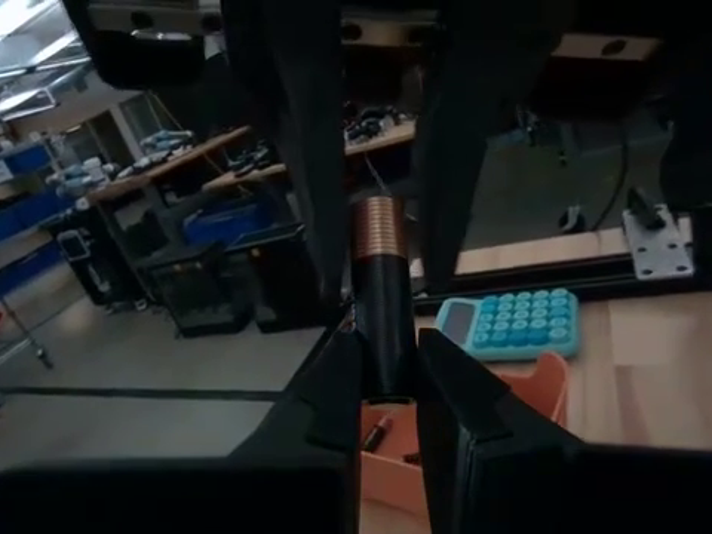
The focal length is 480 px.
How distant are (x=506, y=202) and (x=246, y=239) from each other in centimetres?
158.4

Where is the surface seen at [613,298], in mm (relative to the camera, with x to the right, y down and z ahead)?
(291, 36, 561)

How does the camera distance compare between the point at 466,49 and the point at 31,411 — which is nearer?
the point at 466,49

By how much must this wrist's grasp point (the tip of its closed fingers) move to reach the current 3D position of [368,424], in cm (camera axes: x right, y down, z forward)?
(0.9, 14.0, 37.8)

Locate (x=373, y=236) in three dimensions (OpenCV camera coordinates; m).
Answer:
(0.004, -0.007, 0.112)

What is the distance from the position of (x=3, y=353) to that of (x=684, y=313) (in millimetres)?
3969

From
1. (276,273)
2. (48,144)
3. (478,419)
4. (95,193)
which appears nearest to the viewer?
(478,419)

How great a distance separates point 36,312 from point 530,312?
440.6 cm

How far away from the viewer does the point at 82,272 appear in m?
3.60

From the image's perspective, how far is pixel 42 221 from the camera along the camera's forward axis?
406.5cm

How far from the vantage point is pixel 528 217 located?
2.68 meters

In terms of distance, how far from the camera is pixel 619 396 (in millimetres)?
434

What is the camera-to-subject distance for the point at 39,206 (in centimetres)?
405.1

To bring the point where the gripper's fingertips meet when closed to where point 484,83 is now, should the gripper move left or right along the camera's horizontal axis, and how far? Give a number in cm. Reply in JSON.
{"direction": "right", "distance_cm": 2.8}

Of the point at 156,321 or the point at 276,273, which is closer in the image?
the point at 276,273

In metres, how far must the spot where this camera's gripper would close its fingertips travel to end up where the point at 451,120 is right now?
0.06

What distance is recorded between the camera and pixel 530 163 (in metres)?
3.48

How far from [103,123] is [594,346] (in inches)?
188.00

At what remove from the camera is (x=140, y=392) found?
2506 millimetres

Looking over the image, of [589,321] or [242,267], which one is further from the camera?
[242,267]

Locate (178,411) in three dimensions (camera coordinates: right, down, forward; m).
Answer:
(-0.842, 0.686, 2.216)

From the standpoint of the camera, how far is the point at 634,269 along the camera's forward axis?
22.45 inches

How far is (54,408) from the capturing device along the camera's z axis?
2651 mm

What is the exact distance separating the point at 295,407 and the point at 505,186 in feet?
11.09

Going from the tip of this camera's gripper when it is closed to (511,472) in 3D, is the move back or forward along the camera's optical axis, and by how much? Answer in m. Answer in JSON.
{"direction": "back", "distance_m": 0.060}

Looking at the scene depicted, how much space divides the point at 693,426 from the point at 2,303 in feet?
13.64

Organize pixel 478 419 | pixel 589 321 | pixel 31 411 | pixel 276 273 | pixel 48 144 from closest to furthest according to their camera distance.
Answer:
pixel 478 419
pixel 589 321
pixel 276 273
pixel 31 411
pixel 48 144
